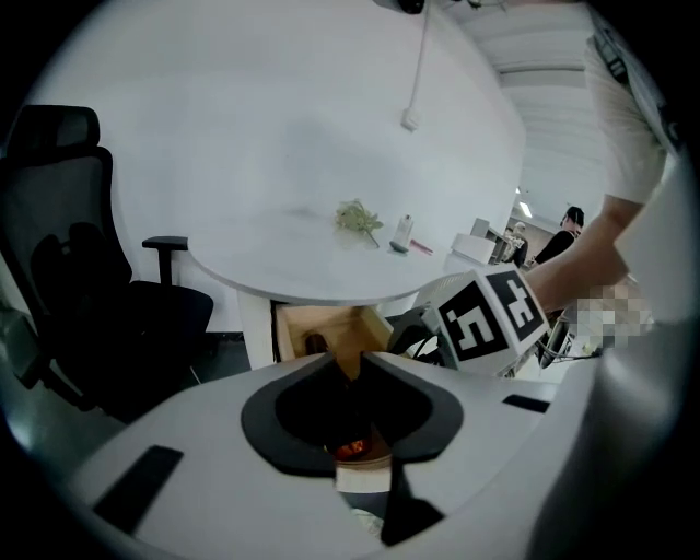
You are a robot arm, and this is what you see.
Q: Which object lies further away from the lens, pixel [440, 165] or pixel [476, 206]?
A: pixel [476, 206]
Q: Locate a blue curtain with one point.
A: Can't see any blue curtain.
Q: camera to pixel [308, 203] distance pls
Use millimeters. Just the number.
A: 660
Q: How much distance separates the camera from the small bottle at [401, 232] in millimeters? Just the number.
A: 714
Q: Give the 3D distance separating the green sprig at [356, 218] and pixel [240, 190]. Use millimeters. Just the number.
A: 462
